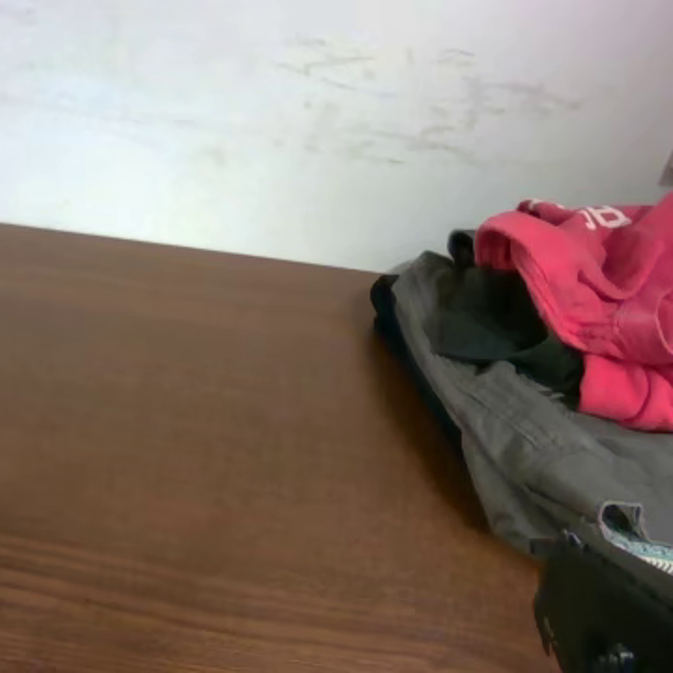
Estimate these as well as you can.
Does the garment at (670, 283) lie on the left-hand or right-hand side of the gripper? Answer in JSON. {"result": "right"}
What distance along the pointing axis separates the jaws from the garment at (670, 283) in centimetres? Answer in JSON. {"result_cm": 28.3}
